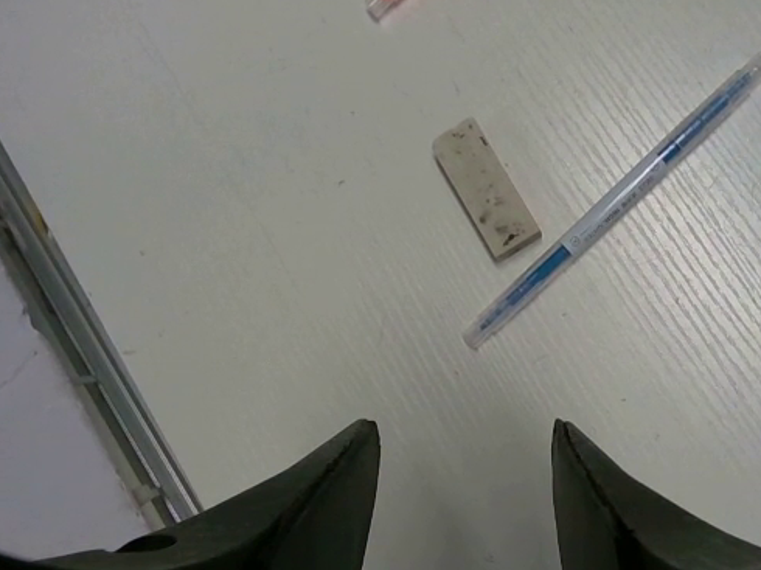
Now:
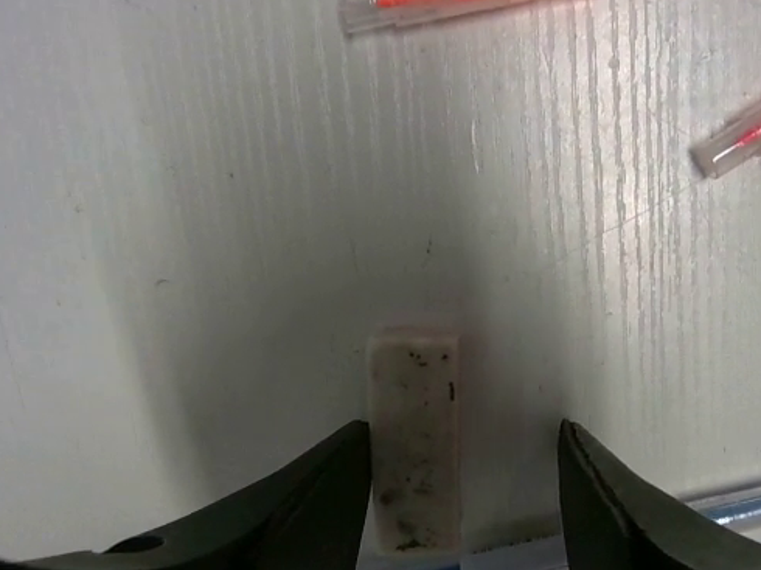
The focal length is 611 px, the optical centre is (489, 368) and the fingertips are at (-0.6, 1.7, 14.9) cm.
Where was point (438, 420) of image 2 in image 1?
[484, 158]
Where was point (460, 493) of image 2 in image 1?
[519, 193]
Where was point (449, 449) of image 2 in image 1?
[500, 171]
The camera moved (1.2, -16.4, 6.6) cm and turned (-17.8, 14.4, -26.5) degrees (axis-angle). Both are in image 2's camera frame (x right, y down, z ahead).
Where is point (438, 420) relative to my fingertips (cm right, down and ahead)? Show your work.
Match in image 1: (484, 158)
Lens distortion: small
With the camera's turn undone = (484, 158) rotated by (17.8, -14.4, 26.5) degrees = (481, -100)
Parallax in y = -100 - 420 = -520 px
Pixels from centre = -100 - 368 = -468 px
Depth = (focal length * move down - pixels from centre * move ahead) / parallax = (611 * (-16.4) - (-468) * 6.6) / (-520) = (-10020.4 - (-3088.8)) / (-520) = -6931.6 / (-520) = 13.3 cm
Right of the camera = (x - centre x) * depth / focal length = (438 - 489) * 13.3 / 611 = -1.1 cm
Down from the camera = (y - centre y) * depth / focal length = (420 - 368) * 13.3 / 611 = 1.1 cm
From the fingertips = (right, down, depth) - fingertips = (-1.1, 1.1, 13.3) - (-0.6, 1.7, 14.9) = (-0.5, -0.6, -1.6) cm
Would the fingertips close on that exact spot? maybe
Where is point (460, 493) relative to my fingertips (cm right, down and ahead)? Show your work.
Match in image 1: (519, 193)
Lens distortion: small
With the camera's turn undone = (519, 193) rotated by (17.8, -14.4, 26.5) degrees = (497, -34)
Parallax in y = -34 - 493 = -527 px
Pixels from centre = -34 - 368 = -402 px
Depth = (focal length * move down - pixels from centre * move ahead) / parallax = (611 * (-16.4) - (-402) * 6.6) / (-527) = (-10020.4 - (-2653.2)) / (-527) = -7367.2 / (-527) = 14.0 cm
Right of the camera = (x - centre x) * depth / focal length = (460 - 489) * 14.0 / 611 = -0.7 cm
Down from the camera = (y - centre y) * depth / focal length = (493 - 368) * 14.0 / 611 = 2.9 cm
From the fingertips = (right, down, depth) - fingertips = (-0.7, 2.9, 14.0) - (-0.6, 1.7, 14.9) = (-0.1, 1.2, -0.9) cm
Would the fingertips close on that exact spot? yes
